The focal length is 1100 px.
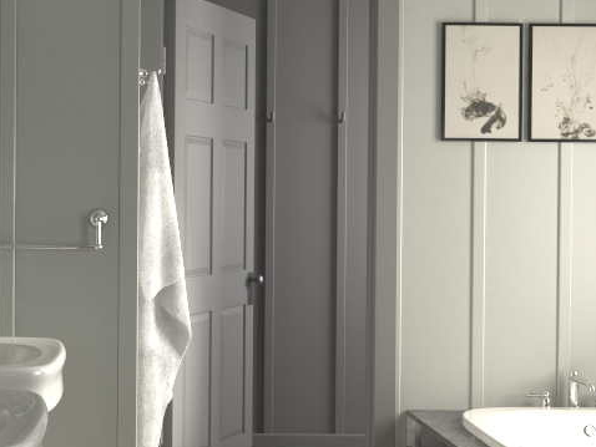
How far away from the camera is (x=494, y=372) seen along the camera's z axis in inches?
177

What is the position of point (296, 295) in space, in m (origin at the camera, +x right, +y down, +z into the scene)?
(-0.01, 0.37, 5.69)

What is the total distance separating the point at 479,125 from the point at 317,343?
1.72 m

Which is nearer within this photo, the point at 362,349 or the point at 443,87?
the point at 443,87

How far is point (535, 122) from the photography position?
4482mm

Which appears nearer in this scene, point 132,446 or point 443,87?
point 132,446

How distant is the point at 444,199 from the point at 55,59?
1835 mm

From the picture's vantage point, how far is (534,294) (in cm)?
451

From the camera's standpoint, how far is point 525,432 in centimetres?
426

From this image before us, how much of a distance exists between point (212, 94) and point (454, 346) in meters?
1.41

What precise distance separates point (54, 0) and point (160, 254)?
32.6 inches

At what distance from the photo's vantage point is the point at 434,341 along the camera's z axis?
445cm

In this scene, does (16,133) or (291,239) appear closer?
(16,133)

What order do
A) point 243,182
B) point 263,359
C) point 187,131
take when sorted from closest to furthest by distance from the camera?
point 187,131, point 243,182, point 263,359

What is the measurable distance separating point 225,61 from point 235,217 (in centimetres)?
68

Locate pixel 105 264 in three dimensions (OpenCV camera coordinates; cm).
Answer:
(-57, 12, 322)

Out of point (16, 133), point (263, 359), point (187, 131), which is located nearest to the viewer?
point (16, 133)

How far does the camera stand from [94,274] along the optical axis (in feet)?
10.5

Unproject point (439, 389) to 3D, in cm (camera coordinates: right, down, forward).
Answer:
(54, 65, 446)

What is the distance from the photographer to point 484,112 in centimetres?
445

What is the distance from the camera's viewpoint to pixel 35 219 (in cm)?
318

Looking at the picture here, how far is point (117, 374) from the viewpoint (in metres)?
3.23

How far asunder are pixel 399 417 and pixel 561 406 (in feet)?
2.08
